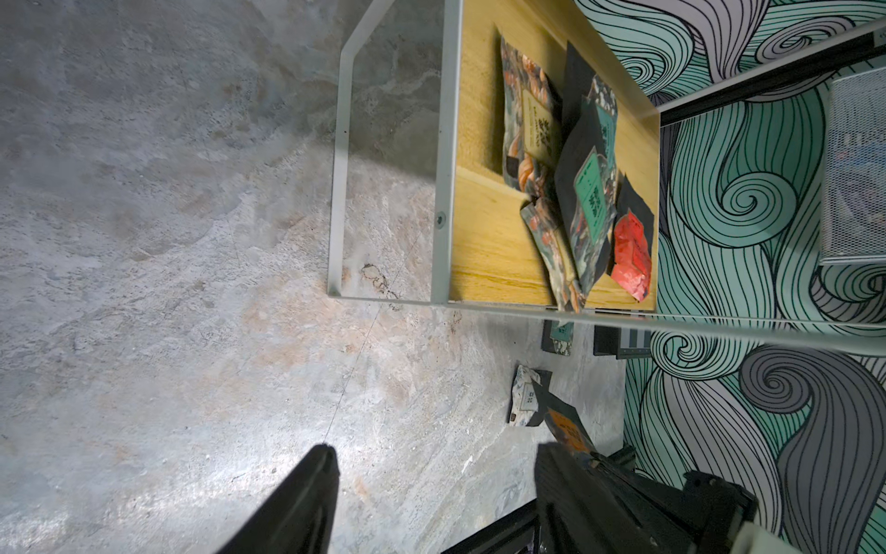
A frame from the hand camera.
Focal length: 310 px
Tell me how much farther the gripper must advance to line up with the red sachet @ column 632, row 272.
About 16.9 cm along the axis.
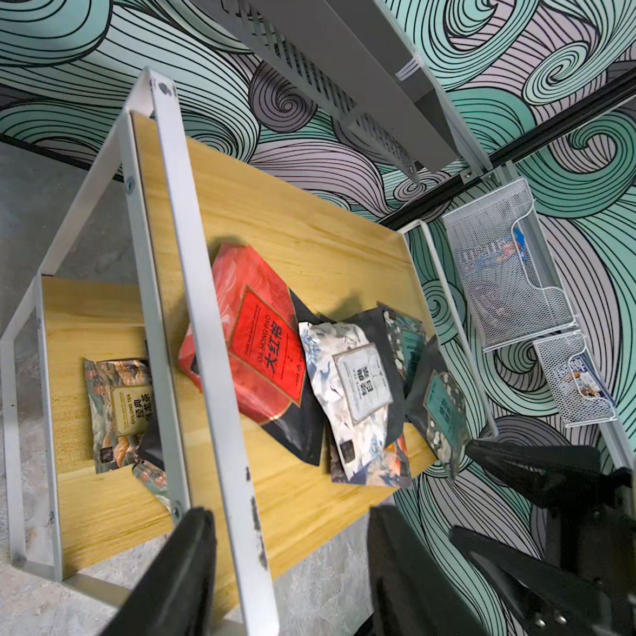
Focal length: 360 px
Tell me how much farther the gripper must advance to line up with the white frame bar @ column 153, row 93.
About 10.9 cm along the axis.
